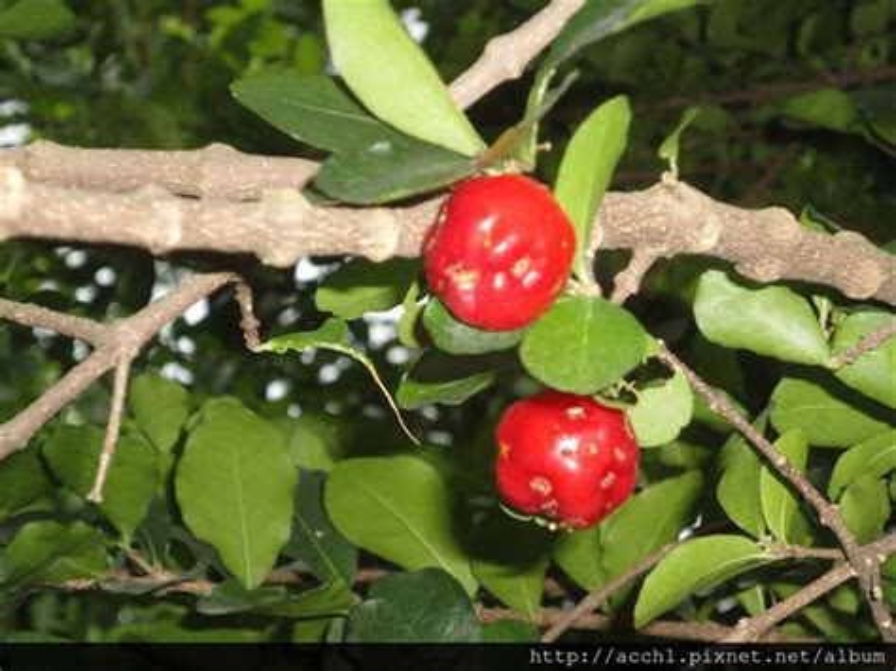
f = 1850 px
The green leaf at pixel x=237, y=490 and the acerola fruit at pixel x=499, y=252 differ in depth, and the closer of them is the acerola fruit.
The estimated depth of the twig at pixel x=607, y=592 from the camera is 31.1 cm.
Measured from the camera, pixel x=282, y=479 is 35.5 cm away.
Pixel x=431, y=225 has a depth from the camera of 24.3 cm.
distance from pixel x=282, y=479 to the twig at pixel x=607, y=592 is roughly 7.5 cm
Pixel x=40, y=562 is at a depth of 33.2 cm.
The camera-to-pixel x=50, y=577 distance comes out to 33.7 cm.
